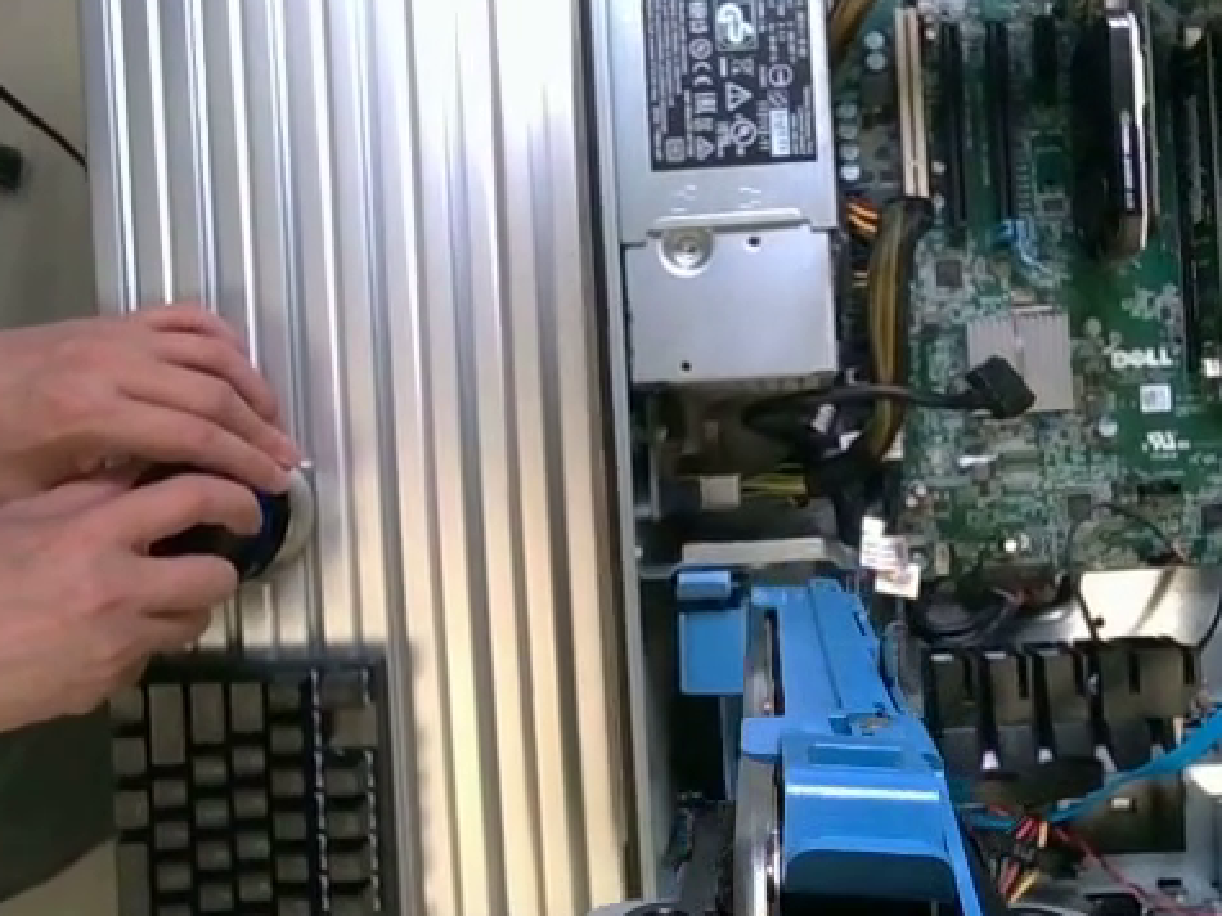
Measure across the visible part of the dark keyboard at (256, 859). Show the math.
Actual size ≈ 12.0 cm
Opposite edges: (120, 865), (388, 855)
Size in pixels = sqrt((388 - 120)^2 + (865 - 855)^2) = 268 px
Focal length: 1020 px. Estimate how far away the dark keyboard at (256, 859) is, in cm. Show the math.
Distance = focal length * actual size / size in pixels = 1020 * 12.0 / 268 = 45.7 cm
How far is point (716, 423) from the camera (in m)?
0.456
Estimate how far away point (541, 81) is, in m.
0.486
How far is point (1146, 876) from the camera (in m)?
0.370
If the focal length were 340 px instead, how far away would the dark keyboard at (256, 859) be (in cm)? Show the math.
Distance = focal length * actual size / size in pixels = 340 * 12.0 / 268 = 15.2 cm
